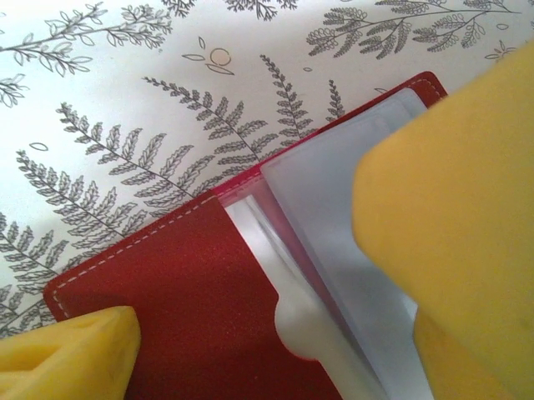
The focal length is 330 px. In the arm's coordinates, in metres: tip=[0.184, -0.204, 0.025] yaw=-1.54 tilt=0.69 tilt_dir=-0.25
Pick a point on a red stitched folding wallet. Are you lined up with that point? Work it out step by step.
Red stitched folding wallet: pixel (203, 296)
Spot straight below the gripper: (269, 315)
Offset right in the image ≈ -0.021 m
Offset up in the image ≈ 0.007 m
Image right, in the arm's axes = (cos(yaw), sin(yaw)) = (cos(-1.54), sin(-1.54)) = (0.031, -1.000)
Image up, in the arm's axes = (-sin(yaw), cos(yaw)) = (1.000, 0.031)
Move = offset right × image right + offset up × image up = -0.021 × (0.031, -1.000) + 0.007 × (1.000, 0.031) = (0.006, 0.021) m
Target = tip + move = (0.184, -0.204) + (0.006, 0.021) = (0.190, -0.183) m
Length of the move = √(0.006² + 0.021²) = 0.022 m
Lined up (within 0.02 m)? 0.022 ≥ 0.02, so no
